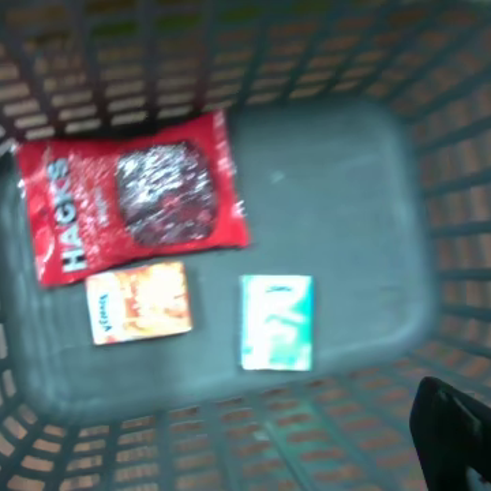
Which side of the red packet at (130, 198) would you tap to send it toward the middle of the picture, left or right?
left
After turning the picture upside down, would the orange sachet at (139, 303) end up nearer the bottom edge than the red packet at (130, 198)?
no
With y growing downward, would a filter keeping objects whose y is greater than the y of the red packet at (130, 198) keep the orange sachet at (139, 303)?
yes
